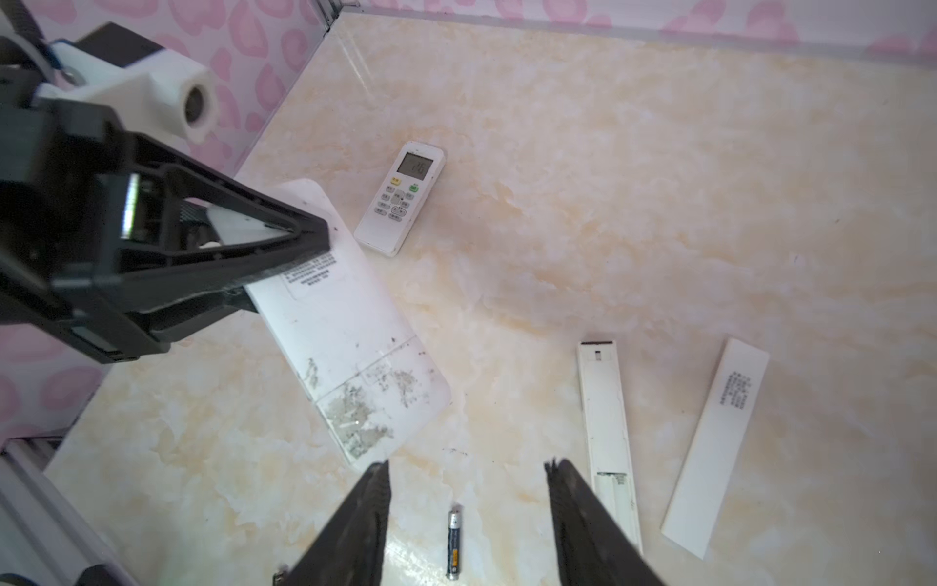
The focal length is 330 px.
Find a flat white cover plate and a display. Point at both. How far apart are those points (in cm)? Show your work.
Flat white cover plate: pixel (715, 446), depth ≈ 24.6 cm
Display: pixel (416, 165), depth ≈ 37.7 cm
Difference in the image plane ≈ 34.6 cm
Depth difference = 37.7 - 24.6 = 13.1 cm
Straight-line distance = √(difference in the image plane² + depth difference²) = √(34.6² + 13.1²) = 37.0 cm
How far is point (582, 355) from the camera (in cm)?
26.9
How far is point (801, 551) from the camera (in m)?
0.221
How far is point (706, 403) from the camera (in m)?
0.256
